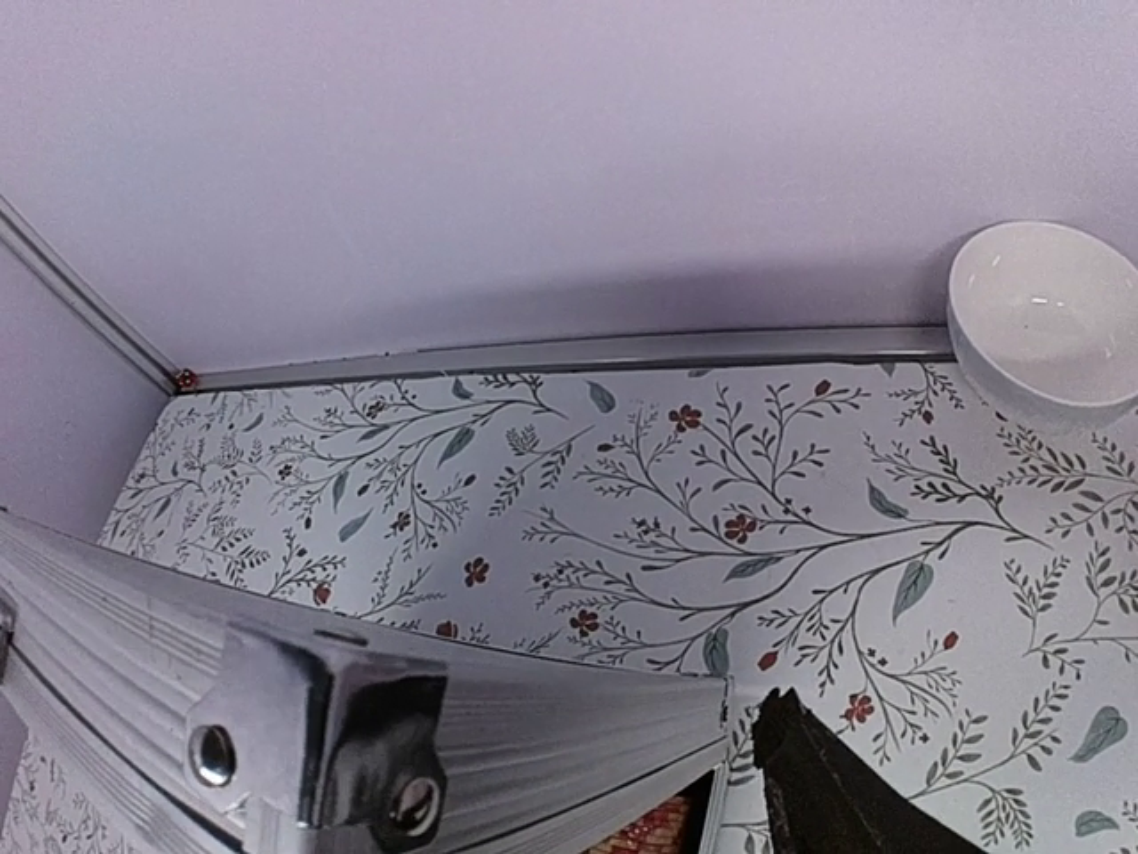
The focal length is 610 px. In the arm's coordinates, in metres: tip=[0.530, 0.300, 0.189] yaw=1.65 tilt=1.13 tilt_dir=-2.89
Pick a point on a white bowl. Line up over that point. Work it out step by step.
White bowl: at (1041, 294)
Spot straight below the gripper: (580, 734)
Gap right in the image: about 0.217 m
Gap up in the image: about 0.188 m
Image right, in the arm's axes = (cos(yaw), sin(yaw)) = (cos(1.65), sin(1.65)) = (-0.079, 0.997)
Image up, in the arm's axes = (-sin(yaw), cos(yaw)) = (-0.997, -0.079)
Move = gap right * image right + gap up * image up = 0.217 * (-0.079, 0.997) + 0.188 * (-0.997, -0.079) = (-0.205, 0.201) m
New position = tip + move = (0.530, 0.300) + (-0.205, 0.201) = (0.325, 0.501) m
Length of the move = sqrt((-0.205)^2 + 0.201^2) = 0.287 m
Already lined up (within 0.02 m)? 0.287 >= 0.02, so no
